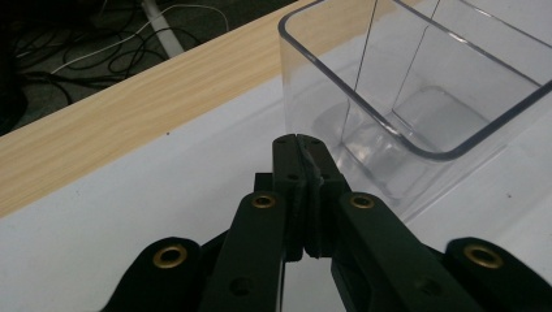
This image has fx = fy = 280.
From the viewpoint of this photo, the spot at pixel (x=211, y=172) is 0.18 meters away.
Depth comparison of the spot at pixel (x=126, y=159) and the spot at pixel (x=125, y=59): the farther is the spot at pixel (x=125, y=59).
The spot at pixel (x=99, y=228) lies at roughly 0.17 meters from the camera.
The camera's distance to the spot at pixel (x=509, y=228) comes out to 0.15 meters.
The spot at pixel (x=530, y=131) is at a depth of 0.18 meters.
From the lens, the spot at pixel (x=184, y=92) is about 0.25 meters away.
